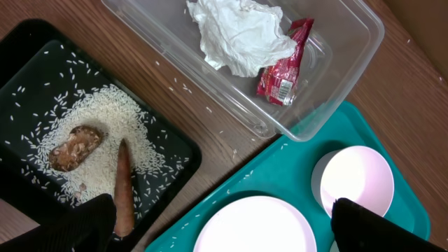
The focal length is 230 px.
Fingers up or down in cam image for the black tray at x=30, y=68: up
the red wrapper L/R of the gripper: right
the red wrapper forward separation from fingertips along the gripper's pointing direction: 25.7 cm
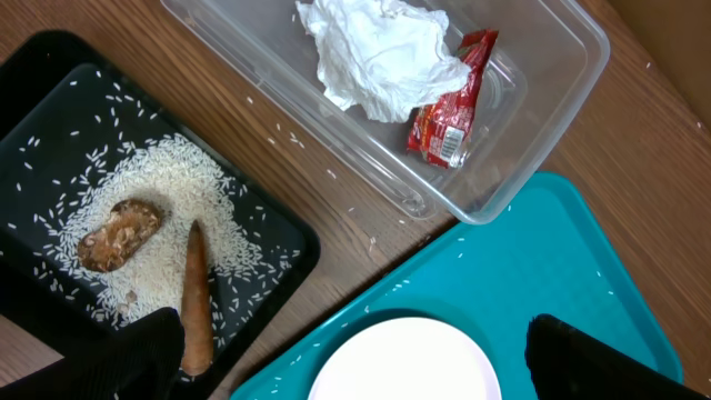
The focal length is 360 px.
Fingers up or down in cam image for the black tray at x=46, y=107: up
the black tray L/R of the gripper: left
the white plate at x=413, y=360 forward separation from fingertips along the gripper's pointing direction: 16.8 cm
